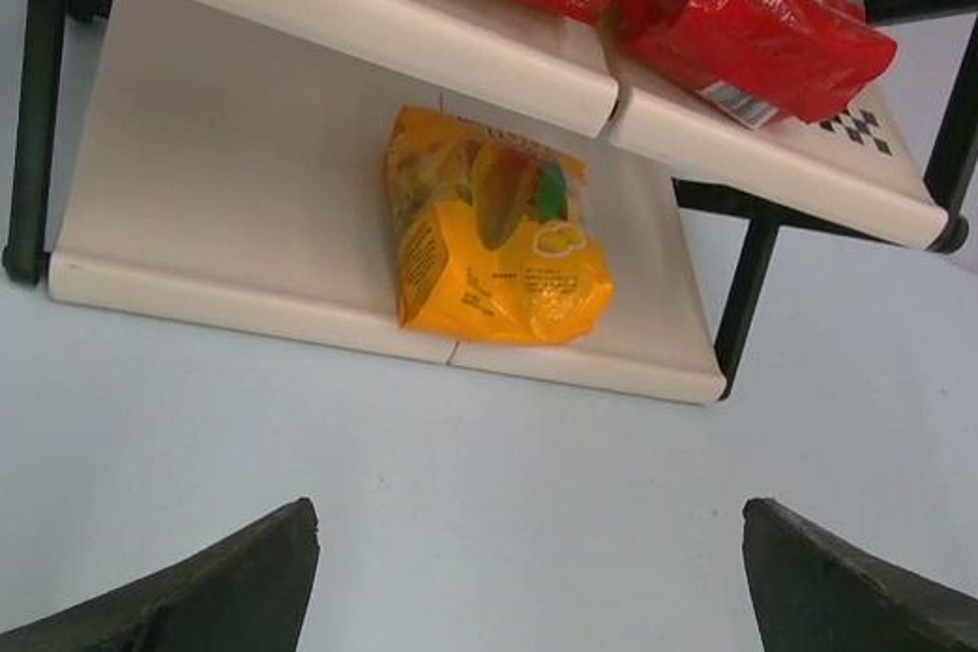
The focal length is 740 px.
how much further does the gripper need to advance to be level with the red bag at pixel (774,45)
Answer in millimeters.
Approx. 229 mm.
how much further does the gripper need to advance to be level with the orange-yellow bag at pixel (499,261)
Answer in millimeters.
Approx. 264 mm.
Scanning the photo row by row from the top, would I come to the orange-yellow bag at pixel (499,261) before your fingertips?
Yes.
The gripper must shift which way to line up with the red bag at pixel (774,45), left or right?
Right.
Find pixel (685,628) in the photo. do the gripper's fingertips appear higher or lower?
Higher.
